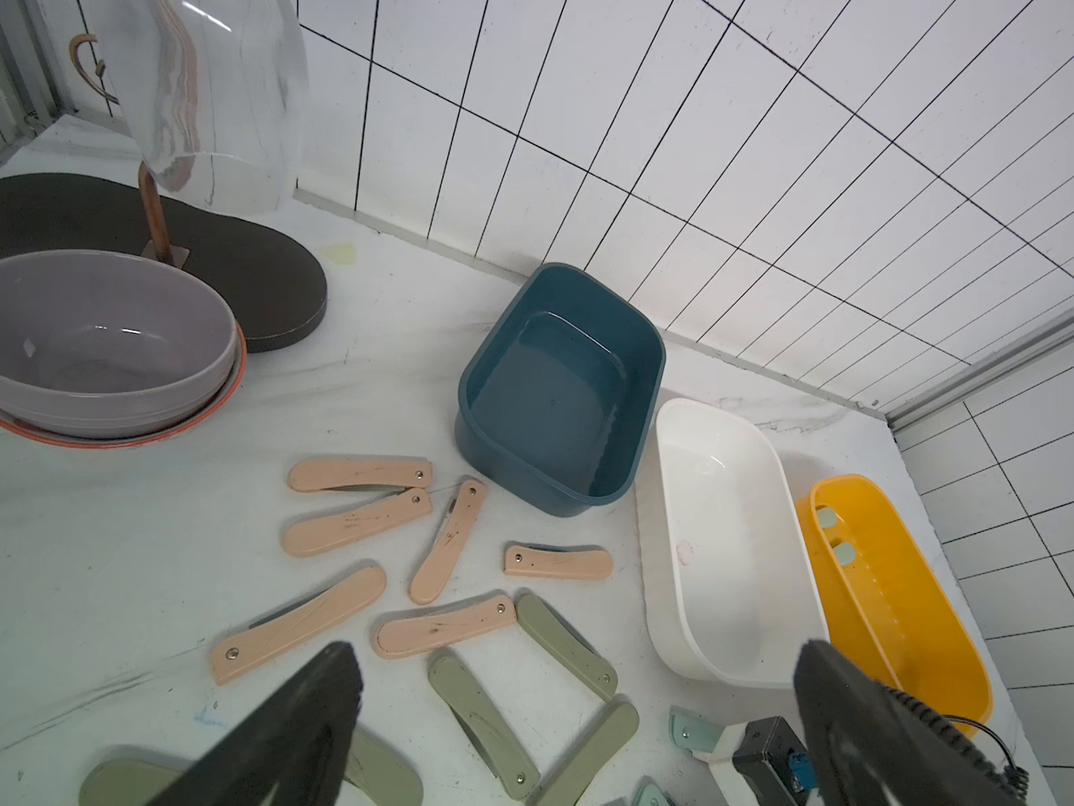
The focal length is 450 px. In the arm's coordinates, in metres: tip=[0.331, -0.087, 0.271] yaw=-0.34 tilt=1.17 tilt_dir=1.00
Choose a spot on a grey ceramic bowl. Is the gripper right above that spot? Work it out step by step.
Grey ceramic bowl: at (89, 340)
Going straight down, the gripper lands at: (371, 729)
Error right in the picture ≈ -0.213 m
Error up in the picture ≈ 0.177 m
Picture right, in the arm's axes = (cos(yaw), sin(yaw)) = (cos(-0.34), sin(-0.34)) = (0.943, -0.333)
Picture up, in the arm's axes = (-sin(yaw), cos(yaw)) = (0.333, 0.943)
Move = error right × picture right + error up × picture up = -0.213 × (0.943, -0.333) + 0.177 × (0.333, 0.943) = (-0.142, 0.238) m
New position = tip + move = (0.331, -0.087) + (-0.142, 0.238) = (0.189, 0.151) m
Distance to move = √((-0.142)² + 0.238²) = 0.277 m
Lined up (within 0.02 m)? 0.277 ≥ 0.02, so no
